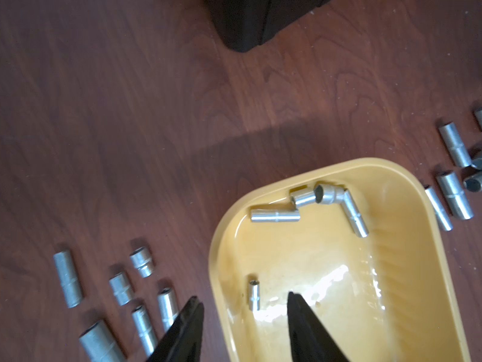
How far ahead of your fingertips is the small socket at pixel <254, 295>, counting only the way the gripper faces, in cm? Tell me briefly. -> Close to 6.4 centimetres.
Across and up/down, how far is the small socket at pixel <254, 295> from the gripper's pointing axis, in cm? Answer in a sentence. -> The gripper should go 0.6 centimetres to the right and 8.6 centimetres down.
